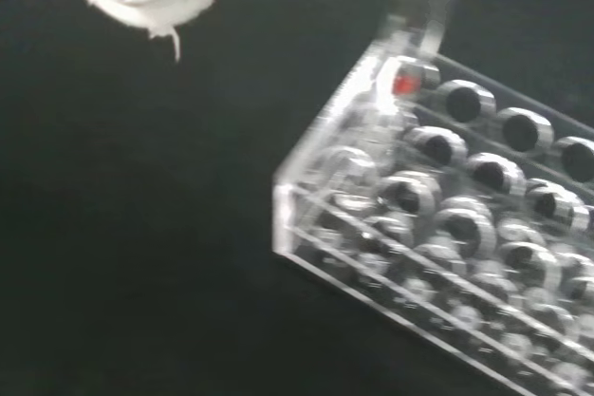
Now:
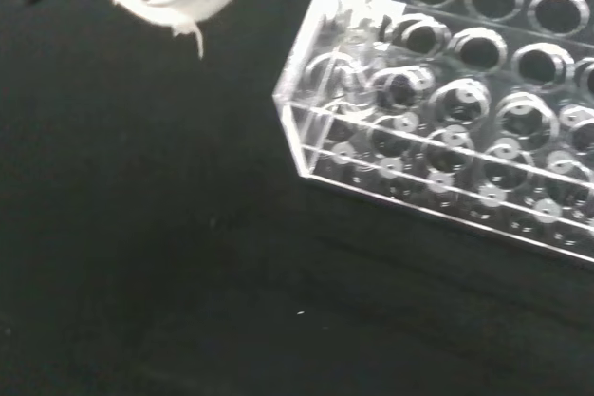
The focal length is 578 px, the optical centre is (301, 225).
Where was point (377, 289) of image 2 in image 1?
[329, 391]
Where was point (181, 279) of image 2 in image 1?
[122, 336]
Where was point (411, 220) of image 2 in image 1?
[378, 324]
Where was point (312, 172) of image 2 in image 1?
[291, 252]
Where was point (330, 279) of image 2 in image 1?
[282, 370]
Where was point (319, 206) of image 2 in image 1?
[287, 288]
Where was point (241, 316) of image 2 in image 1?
[178, 391]
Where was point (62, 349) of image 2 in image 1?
out of view
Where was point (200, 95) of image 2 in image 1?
[189, 143]
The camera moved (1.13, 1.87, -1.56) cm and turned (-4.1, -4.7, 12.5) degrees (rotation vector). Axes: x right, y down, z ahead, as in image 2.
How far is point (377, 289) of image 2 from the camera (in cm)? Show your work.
In image 1: (329, 391)
Lens distortion: small
Without the rotation = (329, 391) rotated by (4.1, 4.7, -12.5) degrees = (406, 334)
Parallax in y = 334 - 289 = 45 px
Pixels from centre = 334 - 225 = 109 px
Depth = (focal length * move down - pixels from centre * move ahead) / parallax = (578 * 1.87 - 109 * (-1.56)) / 45 = (1080.86 - (-170.04)) / 45 = 1250.9 / 45 = 27.8 cm
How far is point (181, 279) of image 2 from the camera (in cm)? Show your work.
In image 1: (122, 336)
Lens distortion: small
Without the rotation = (122, 336) rotated by (4.1, 4.7, -12.5) degrees = (197, 322)
Parallax in y = 322 - 279 = 43 px
Pixels from centre = 322 - 225 = 97 px
Depth = (focal length * move down - pixels from centre * move ahead) / parallax = (578 * 1.87 - 97 * (-1.56)) / 43 = (1080.86 - (-151.32)) / 43 = 1232.18 / 43 = 28.7 cm
